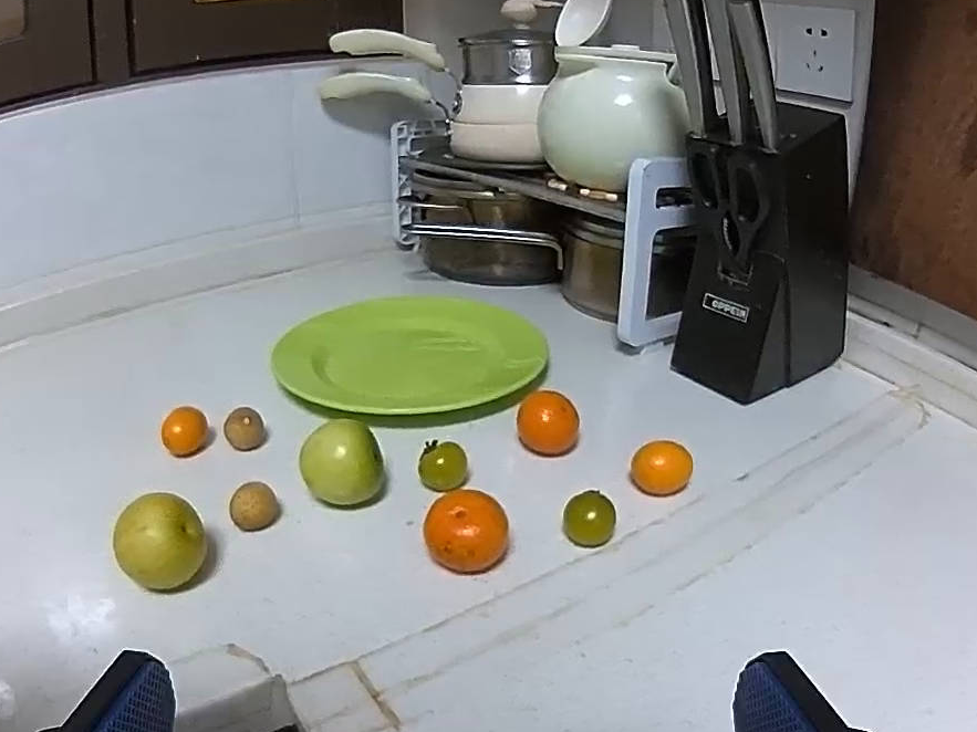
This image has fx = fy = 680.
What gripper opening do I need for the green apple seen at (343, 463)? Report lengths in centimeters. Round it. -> The green apple seen at (343, 463): about 5 cm.
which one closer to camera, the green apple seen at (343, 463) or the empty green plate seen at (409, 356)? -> The green apple is in front.
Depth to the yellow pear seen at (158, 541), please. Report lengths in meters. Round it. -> Approximately 0.31 m.
